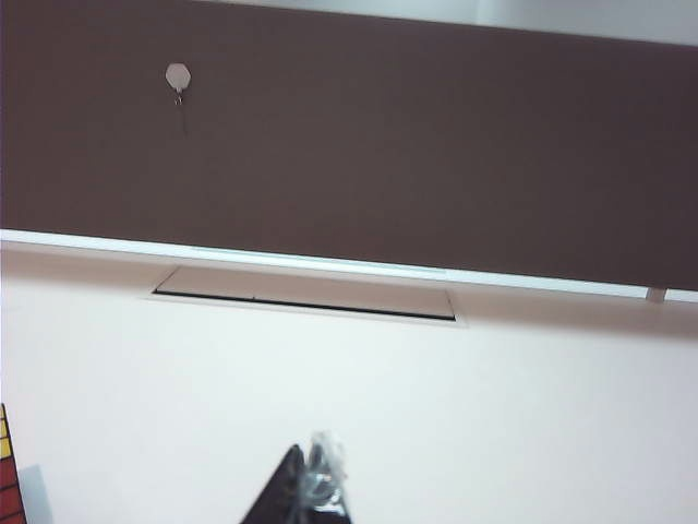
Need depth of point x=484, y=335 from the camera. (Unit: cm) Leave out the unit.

57.5

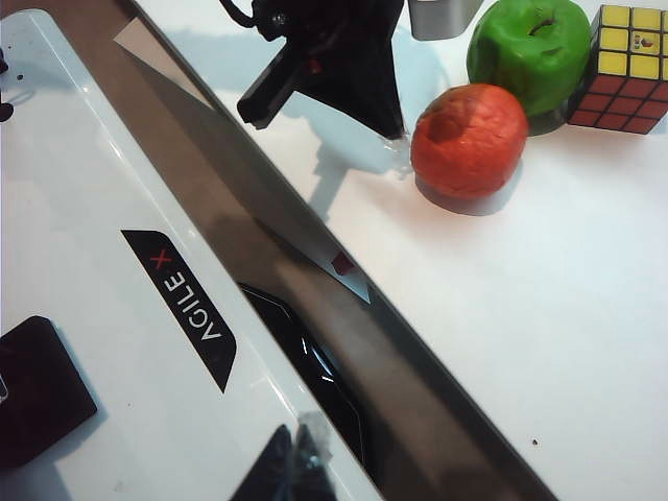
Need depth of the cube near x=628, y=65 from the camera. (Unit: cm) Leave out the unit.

30.1

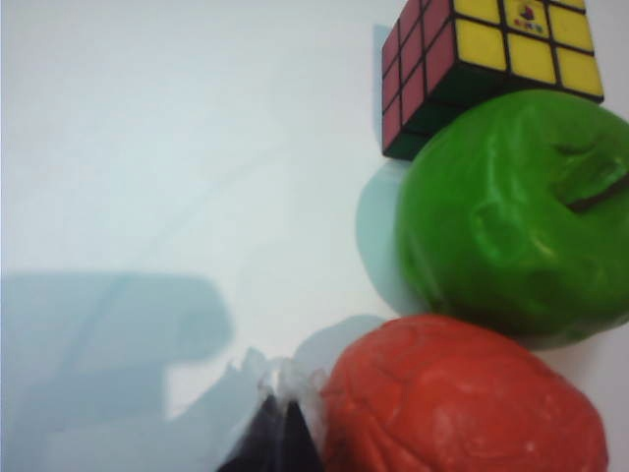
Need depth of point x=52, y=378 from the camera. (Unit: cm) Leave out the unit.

12.9

